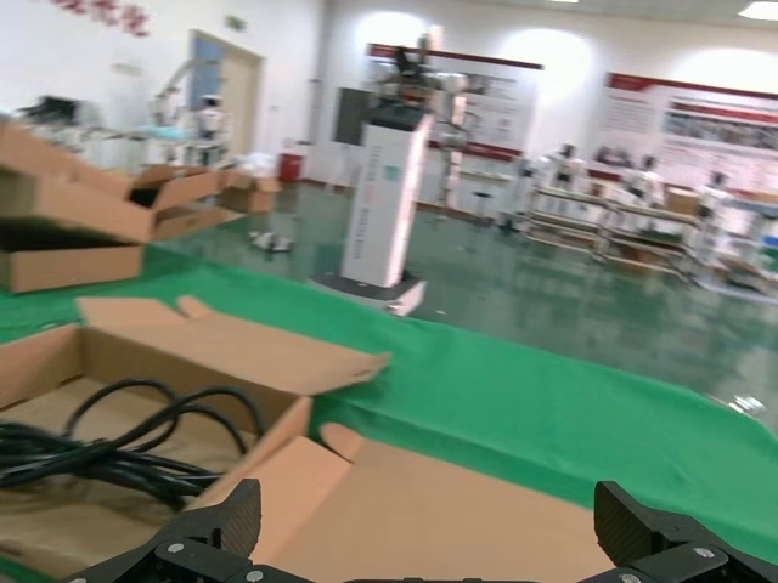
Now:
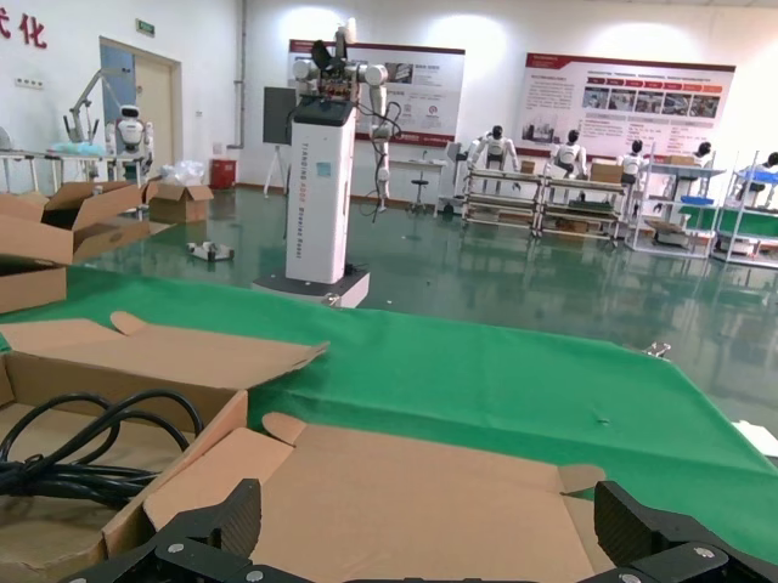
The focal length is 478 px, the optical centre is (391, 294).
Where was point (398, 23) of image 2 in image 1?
[478, 34]
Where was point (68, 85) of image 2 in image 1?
[158, 72]
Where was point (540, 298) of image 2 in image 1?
[596, 326]
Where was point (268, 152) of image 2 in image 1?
[335, 151]
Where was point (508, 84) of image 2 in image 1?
[585, 103]
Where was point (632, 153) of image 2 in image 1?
[711, 185]
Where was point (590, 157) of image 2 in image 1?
[664, 185]
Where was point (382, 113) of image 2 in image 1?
[455, 122]
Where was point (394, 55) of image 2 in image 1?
[471, 65]
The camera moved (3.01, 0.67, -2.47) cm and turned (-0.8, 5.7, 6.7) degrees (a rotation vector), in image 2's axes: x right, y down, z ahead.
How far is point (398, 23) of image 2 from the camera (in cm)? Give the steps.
Match in image 1: (478, 34)
Lens distortion: small
Without the rotation = (478, 34) rotated by (0.8, -5.7, -6.7) degrees = (399, 22)
Shift in x = 399 - 398 = 1 px, too small to triangulate
Estimated depth ≈ 624.5 cm
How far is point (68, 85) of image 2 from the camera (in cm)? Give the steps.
Match in image 1: (158, 72)
Lens distortion: small
Without the rotation = (158, 72) rotated by (0.8, -5.7, -6.7) degrees = (67, 84)
Shift in x = 67 - 68 = -1 px, too small to triangulate
Estimated depth ≈ 477.0 cm
